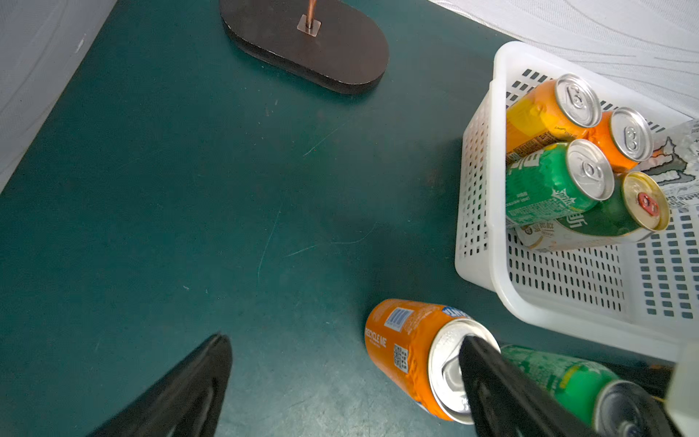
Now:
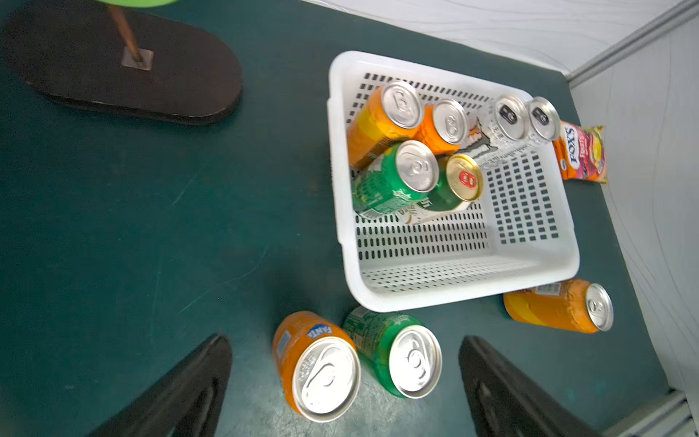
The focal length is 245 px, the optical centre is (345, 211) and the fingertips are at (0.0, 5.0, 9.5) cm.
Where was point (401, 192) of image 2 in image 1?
[563, 193]
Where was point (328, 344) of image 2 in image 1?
[467, 330]
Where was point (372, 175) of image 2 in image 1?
[521, 172]
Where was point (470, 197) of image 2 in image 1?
[650, 225]
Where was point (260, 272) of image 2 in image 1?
[365, 245]
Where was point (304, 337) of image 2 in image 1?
[439, 313]
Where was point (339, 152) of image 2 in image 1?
[498, 132]
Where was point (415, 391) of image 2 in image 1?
out of view
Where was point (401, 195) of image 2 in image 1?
[562, 196]
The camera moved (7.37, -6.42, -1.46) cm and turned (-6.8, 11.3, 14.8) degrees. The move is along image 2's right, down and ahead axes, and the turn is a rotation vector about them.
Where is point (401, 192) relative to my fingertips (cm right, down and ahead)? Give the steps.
Same point in image 1: (563, 193)
Lens distortion: small
With the camera's turn undone = (563, 193) rotated by (6.8, -11.3, -14.8) degrees = (480, 124)
Shift in x = 480 - 401 = 79 px
Pixels from centre = 480 - 345 = 135 px
Depth = (focal length * move right - pixels from centre * move ahead) / shift = (245 * 7.37 - 135 * (-1.46)) / 79 = (1805.65 - (-197.1)) / 79 = 2002.75 / 79 = 25.4 cm
Right of the camera = (x - centre x) * depth / focal length = (401 - 345) * 25.4 / 245 = 5.8 cm
Down from the camera = (y - centre y) * depth / focal length = (192 - 211) * 25.4 / 245 = -2.0 cm
Offset = (right, down, depth) - fingertips = (5.8, -2.0, 25.4) - (0.0, 5.0, 9.5) = (5.8, -7.0, 15.9) cm
Would the fingertips close on that exact spot? no
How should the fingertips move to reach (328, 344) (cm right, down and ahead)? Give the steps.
Same point in image 1: (467, 330)
Lens distortion: small
With the camera's turn undone = (467, 330) rotated by (6.8, -11.3, -14.8) degrees = (427, 264)
Shift in x = 427 - 328 = 99 px
Pixels from centre = 427 - 345 = 82 px
Depth = (focal length * move right - pixels from centre * move ahead) / shift = (245 * 7.37 - 82 * (-1.46)) / 99 = (1805.65 - (-119.72)) / 99 = 1925.37 / 99 = 19.4 cm
Right of the camera ≈ -1.3 cm
Down from the camera ≈ 9.8 cm
Offset = (right, down, depth) - fingertips = (-1.3, 9.8, 19.4) - (0.0, 5.0, 9.5) = (-1.3, 4.8, 9.9) cm
Would the fingertips close on that exact spot? no
